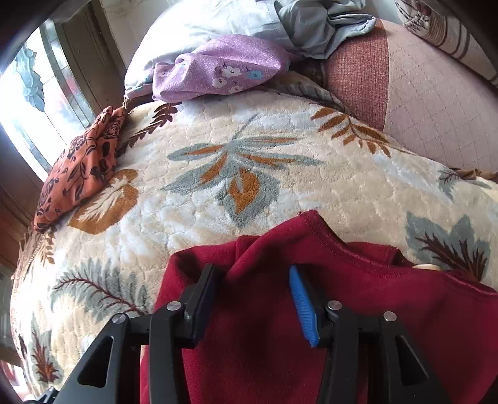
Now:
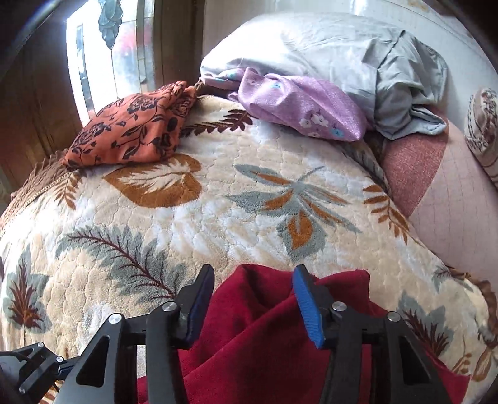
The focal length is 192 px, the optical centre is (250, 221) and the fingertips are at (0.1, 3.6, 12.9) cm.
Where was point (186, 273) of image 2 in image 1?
[137, 281]
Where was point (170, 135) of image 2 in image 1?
[106, 159]
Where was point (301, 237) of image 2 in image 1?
[246, 196]
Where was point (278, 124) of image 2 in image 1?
[197, 98]
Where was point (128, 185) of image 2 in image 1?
[85, 221]
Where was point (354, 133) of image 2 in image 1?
[273, 65]
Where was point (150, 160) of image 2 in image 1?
[96, 189]
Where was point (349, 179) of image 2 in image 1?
[291, 114]
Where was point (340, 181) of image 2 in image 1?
[281, 120]
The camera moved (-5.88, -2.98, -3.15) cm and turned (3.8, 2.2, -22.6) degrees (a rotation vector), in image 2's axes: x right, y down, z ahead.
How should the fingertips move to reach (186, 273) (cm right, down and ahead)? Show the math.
In image 1: (137, 281)
Lens distortion: too large to triangulate
Depth ≈ 16.5 cm
Right of the camera ≈ -5.8 cm
Down from the camera ≈ 4.9 cm
Offset = (right, down, depth) - fingertips = (-5.8, 4.9, 16.5) - (0.1, 3.6, 12.9) = (-5.9, 1.3, 3.6) cm
Is that point where the fingertips would close? no
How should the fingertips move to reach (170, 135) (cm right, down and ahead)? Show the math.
In image 1: (106, 159)
Lens distortion: too large to triangulate
Depth ≈ 25.9 cm
Right of the camera ≈ -12.4 cm
Down from the camera ≈ -13.3 cm
Offset = (right, down, depth) - fingertips = (-12.4, -13.3, 25.9) - (0.1, 3.6, 12.9) = (-12.5, -16.9, 13.0) cm
Is that point where the fingertips would close? no
